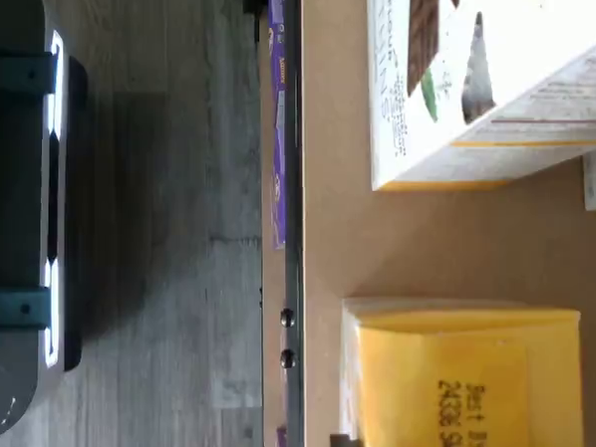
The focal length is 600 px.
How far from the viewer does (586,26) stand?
9.1 centimetres

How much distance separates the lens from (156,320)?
94.1cm

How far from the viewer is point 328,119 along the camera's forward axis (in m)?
0.254

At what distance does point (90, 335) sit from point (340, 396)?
77.3 centimetres

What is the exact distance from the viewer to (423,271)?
25.0 centimetres

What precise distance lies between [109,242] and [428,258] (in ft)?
2.556

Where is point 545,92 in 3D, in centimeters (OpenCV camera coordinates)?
(4.7, -2.5, 11.4)

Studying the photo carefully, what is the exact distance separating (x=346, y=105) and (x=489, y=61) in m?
0.132

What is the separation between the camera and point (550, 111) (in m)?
0.128

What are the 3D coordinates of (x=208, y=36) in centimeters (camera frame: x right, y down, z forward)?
(-14.6, -30.6, 99.2)

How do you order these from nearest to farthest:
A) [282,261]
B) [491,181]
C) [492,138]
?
1. [492,138]
2. [491,181]
3. [282,261]

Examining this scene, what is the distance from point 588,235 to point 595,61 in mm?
178

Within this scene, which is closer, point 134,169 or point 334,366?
point 334,366

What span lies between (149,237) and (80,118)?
0.204m

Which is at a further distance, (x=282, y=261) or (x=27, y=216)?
(x=282, y=261)

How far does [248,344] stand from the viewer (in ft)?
3.112

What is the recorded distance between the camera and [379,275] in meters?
0.249

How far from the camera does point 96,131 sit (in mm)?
962

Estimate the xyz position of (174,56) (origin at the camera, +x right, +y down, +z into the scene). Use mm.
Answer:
(-199, -271, 984)

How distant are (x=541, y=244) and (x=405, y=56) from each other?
0.113 metres

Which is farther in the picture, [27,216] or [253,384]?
[253,384]

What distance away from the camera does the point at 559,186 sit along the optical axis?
258 mm

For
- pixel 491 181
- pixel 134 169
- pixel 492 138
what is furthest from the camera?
pixel 134 169
